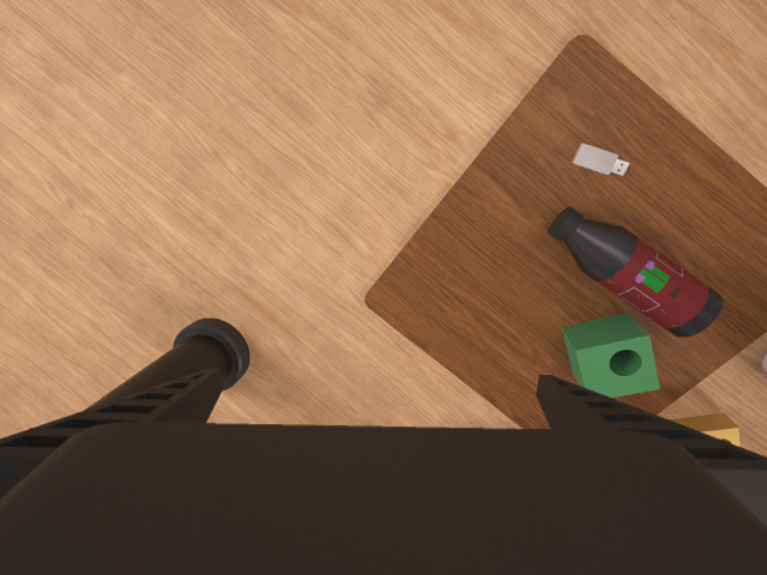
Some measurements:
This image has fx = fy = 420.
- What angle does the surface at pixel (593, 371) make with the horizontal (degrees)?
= 0
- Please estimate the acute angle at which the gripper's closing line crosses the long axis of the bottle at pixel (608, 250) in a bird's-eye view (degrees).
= 32
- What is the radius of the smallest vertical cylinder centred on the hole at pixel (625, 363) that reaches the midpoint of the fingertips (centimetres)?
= 20.9
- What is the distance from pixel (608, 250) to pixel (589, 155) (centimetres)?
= 8.9
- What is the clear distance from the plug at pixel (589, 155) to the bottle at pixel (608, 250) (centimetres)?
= 3.9
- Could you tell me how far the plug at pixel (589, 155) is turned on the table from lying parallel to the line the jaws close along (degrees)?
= 17
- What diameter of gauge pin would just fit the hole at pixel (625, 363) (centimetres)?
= 2.7
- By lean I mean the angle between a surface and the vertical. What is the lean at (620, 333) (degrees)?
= 0
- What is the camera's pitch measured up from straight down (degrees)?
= 20
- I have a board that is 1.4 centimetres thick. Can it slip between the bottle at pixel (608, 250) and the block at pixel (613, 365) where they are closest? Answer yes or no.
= no
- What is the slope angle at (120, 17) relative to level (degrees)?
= 0
